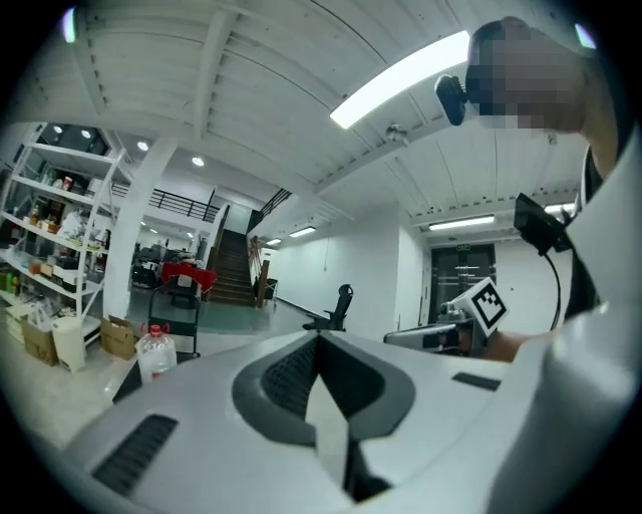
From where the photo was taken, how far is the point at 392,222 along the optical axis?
2623 mm

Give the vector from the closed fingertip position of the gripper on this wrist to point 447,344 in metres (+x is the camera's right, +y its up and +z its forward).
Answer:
(0.171, -0.069, 0.045)

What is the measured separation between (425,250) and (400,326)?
8.144 feet

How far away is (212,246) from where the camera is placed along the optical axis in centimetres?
320.8

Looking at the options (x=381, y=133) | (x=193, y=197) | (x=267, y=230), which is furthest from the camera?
(x=193, y=197)

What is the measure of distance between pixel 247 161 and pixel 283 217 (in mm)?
1956

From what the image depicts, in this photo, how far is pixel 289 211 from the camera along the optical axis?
340.6cm

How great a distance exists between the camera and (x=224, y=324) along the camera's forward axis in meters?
2.01

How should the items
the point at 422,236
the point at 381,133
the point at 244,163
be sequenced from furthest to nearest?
1. the point at 422,236
2. the point at 244,163
3. the point at 381,133

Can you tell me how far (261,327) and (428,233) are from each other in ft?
14.59

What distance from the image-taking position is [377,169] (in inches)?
76.83

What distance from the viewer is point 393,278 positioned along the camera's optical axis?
239.0cm

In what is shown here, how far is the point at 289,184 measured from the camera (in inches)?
90.88

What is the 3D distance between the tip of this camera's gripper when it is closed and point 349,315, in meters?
3.10

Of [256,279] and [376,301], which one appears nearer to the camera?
[376,301]

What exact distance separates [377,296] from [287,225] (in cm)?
338.7

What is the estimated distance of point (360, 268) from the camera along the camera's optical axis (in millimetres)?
2980

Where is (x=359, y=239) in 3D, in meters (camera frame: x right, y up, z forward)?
(0.870, 0.375, 3.164)

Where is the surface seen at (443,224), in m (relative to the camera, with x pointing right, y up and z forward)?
(2.233, 0.583, 2.226)

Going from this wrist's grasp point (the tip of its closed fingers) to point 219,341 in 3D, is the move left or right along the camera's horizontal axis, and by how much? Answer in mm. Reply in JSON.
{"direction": "left", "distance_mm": 1315}

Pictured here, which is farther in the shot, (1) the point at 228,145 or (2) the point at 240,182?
(2) the point at 240,182

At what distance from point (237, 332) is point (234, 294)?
2123 mm

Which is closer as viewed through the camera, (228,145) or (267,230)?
(228,145)

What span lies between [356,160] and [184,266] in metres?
3.15

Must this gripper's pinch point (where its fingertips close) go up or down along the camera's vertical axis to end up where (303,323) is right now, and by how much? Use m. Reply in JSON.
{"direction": "down", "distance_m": 1.361}

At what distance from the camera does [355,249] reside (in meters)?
3.20

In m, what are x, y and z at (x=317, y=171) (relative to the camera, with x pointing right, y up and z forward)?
(-0.024, 1.368, 2.219)
